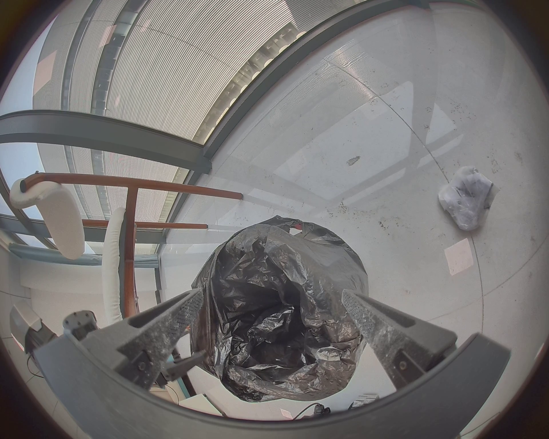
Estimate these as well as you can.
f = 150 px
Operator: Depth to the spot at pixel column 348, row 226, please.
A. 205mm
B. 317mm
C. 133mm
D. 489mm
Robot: B. 317mm
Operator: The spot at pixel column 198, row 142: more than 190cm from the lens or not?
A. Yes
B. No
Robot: B. No
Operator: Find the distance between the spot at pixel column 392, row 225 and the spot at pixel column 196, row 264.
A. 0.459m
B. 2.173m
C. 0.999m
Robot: C. 0.999m
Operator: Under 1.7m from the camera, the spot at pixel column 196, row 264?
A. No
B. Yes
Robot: B. Yes
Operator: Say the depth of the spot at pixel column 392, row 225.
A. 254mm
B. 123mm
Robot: A. 254mm
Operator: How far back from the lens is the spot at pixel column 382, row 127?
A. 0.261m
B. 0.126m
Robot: A. 0.261m
